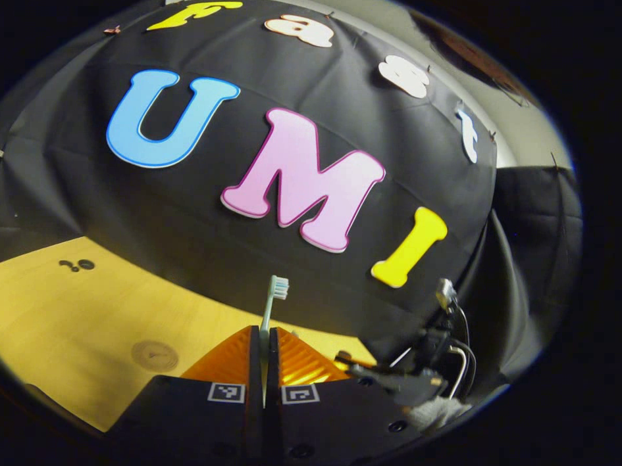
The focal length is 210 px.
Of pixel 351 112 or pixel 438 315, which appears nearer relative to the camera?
pixel 351 112

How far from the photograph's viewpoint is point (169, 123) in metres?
0.34

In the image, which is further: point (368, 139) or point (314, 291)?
point (314, 291)

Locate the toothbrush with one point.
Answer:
(275, 288)

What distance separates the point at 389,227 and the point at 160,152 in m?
0.66

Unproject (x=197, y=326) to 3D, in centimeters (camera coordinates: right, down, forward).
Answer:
(-27.1, 27.0, 41.8)

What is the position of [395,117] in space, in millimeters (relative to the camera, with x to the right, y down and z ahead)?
(275, -383, 503)

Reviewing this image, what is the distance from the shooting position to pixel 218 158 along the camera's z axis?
414 millimetres

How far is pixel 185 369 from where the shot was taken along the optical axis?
0.26m

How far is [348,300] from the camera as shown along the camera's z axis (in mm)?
662

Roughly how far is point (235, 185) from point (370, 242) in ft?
1.35

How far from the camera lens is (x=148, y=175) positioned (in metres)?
0.37

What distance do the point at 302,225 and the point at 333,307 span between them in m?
0.34

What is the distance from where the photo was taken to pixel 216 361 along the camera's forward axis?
0.07 m

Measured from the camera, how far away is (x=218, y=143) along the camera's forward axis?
0.40m

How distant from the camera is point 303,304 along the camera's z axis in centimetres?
62.5

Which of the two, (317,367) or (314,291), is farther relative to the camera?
(314,291)

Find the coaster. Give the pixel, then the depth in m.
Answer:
(155, 355), 0.247 m

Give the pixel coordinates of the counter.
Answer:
(63, 317)

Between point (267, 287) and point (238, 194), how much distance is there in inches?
12.06
